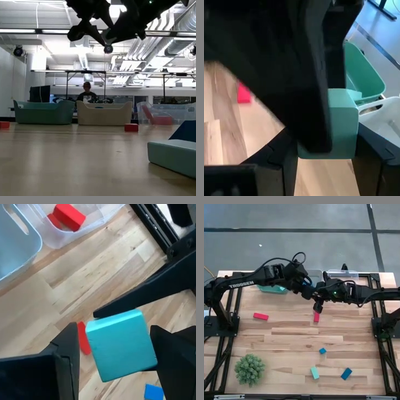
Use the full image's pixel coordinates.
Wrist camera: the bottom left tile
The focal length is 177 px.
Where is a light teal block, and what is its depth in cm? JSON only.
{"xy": [121, 346], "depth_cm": 9.1}
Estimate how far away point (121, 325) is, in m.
0.090
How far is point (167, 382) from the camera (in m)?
0.085
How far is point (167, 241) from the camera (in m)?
0.509
